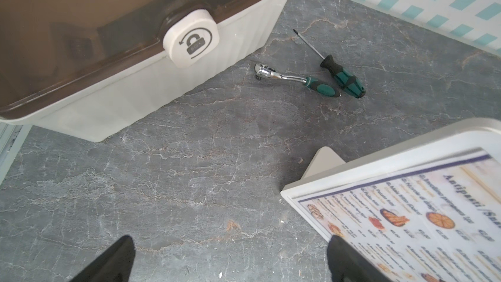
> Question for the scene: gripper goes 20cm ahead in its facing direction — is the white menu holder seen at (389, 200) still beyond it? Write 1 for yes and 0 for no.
0
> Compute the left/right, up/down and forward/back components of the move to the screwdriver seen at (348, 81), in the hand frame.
right: 20.1cm, then up: 1.5cm, then forward: 27.1cm
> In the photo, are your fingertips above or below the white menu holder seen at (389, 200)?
below
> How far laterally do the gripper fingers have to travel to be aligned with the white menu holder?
right: 13.7cm
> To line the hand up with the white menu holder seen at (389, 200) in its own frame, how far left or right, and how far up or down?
right: 13.7cm, then down: 3.4cm
